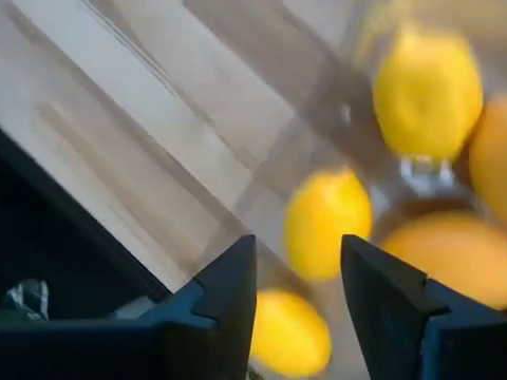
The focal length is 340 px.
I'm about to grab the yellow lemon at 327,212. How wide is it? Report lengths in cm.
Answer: I'd put it at 5.1 cm.
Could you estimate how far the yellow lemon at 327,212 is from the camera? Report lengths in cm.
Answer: It's 19.4 cm away.
